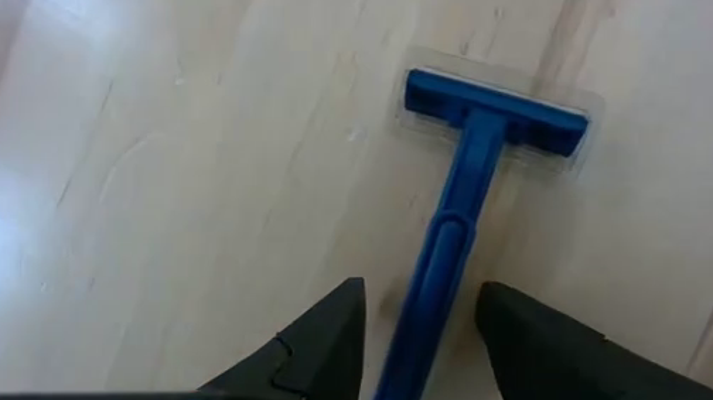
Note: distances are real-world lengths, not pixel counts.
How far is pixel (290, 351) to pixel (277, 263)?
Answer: Approx. 5 cm.
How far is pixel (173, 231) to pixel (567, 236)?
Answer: Approx. 10 cm.
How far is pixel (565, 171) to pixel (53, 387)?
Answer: Approx. 15 cm.
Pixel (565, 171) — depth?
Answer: Approx. 10 cm.
